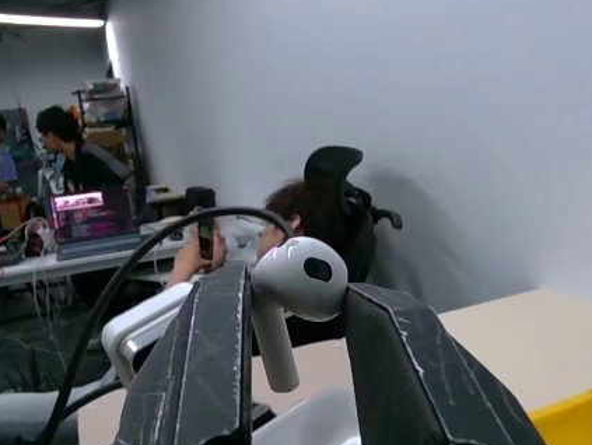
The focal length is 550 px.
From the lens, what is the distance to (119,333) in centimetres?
21.4

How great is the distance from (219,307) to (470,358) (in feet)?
0.114

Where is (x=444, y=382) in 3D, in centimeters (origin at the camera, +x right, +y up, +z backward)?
(1.8, -2.0, -6.8)

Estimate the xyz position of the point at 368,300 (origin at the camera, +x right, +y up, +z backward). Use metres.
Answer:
(0.012, -0.013, -0.089)

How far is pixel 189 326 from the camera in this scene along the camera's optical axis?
0.073 m

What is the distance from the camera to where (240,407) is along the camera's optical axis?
0.198ft

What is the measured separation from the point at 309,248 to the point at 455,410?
0.162 ft

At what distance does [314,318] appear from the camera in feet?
0.360

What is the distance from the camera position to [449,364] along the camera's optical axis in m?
0.070

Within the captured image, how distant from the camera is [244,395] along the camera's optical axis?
2.45 inches

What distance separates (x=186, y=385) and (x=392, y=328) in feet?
0.098

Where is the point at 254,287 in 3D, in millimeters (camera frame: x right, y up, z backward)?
(-8, -13, -108)

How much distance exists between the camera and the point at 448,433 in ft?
0.202

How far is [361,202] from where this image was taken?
130.9 cm

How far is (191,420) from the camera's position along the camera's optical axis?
59 mm
